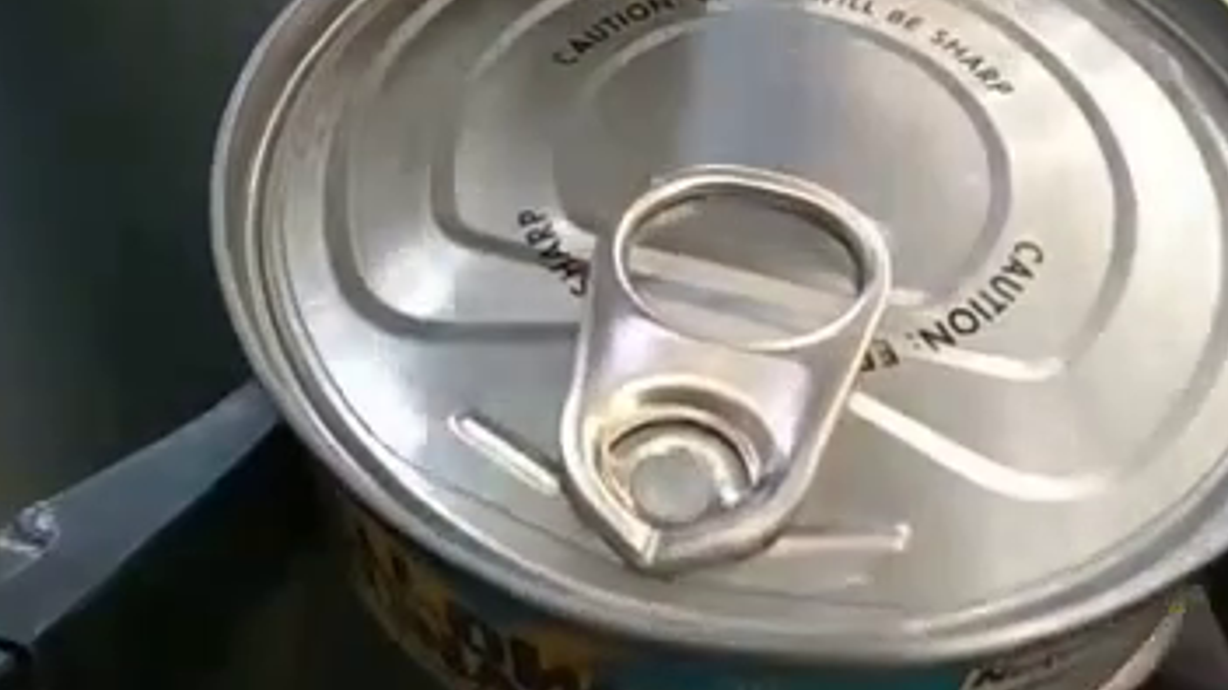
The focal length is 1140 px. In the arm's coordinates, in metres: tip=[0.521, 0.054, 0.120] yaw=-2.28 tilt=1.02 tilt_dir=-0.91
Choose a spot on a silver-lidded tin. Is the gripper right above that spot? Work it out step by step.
Silver-lidded tin: pixel (781, 429)
Where the gripper would land: (785, 430)
Offset right in the picture ≈ -0.013 m
Offset up in the picture ≈ -0.016 m
Picture right, in the arm's axes = (cos(yaw), sin(yaw)) = (cos(-2.28), sin(-2.28)) = (-0.651, -0.759)
Picture up, in the arm's axes = (-sin(yaw), cos(yaw)) = (0.759, -0.651)
Move = offset right × picture right + offset up × picture up = -0.013 × (-0.651, -0.759) + (-0.016) × (0.759, -0.651) = (-0.004, 0.020) m
New position = tip + move = (0.521, 0.054) + (-0.004, 0.020) = (0.517, 0.074) m
Distance to move = √((-0.004)² + 0.020²) = 0.02040 m
Lined up (within 0.02 m)? 0.02040 ≥ 0.02, so no
